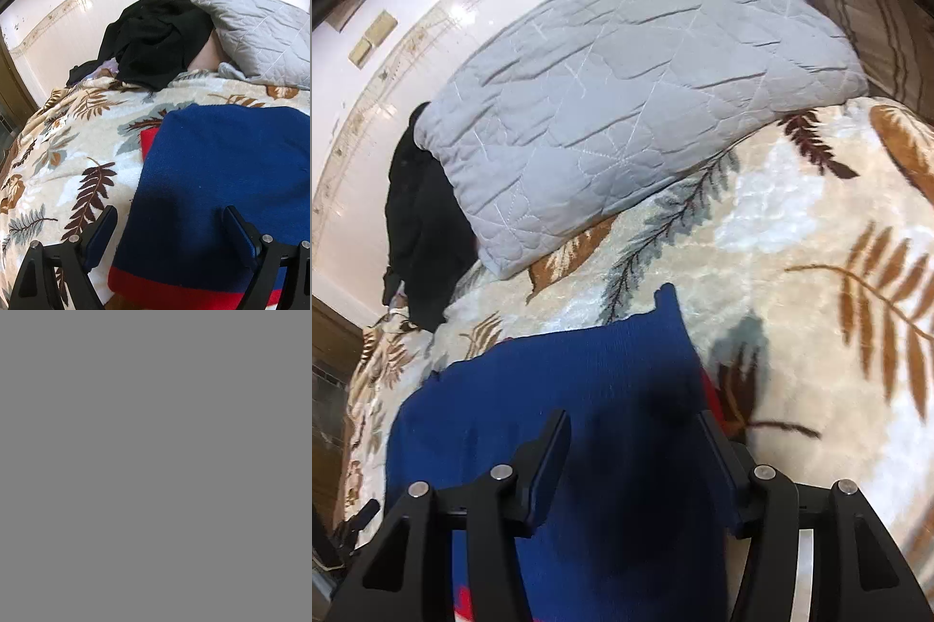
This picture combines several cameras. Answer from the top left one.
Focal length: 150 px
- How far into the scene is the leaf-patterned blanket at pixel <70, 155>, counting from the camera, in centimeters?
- That's 27.2 cm.
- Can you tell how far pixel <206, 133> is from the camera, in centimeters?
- About 16.8 cm from the camera.
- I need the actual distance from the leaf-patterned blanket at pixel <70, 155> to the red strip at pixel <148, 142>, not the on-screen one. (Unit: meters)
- I'd say 0.188 m.
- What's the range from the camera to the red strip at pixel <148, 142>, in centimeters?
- That's 17.9 cm.
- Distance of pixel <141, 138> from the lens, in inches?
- The camera is 7.6 in from pixel <141, 138>.
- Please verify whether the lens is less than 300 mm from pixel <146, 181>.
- yes
